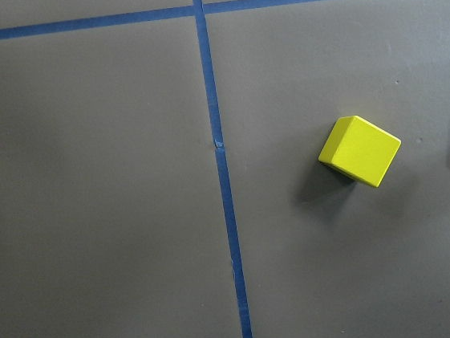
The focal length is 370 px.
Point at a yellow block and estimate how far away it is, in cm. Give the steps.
Position in the image: (358, 149)
Edge pixels: (330, 134), (389, 164)
Size in pixels = √((389 − 330)² + (164 − 134)²) = 66 px
True size ≈ 6.2 cm
Depth = focal length × true size ÷ size in pixels = 370 × 6.2 ÷ 66 = 34.8 cm
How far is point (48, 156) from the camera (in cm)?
35.6
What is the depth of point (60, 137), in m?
0.356
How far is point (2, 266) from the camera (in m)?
0.355
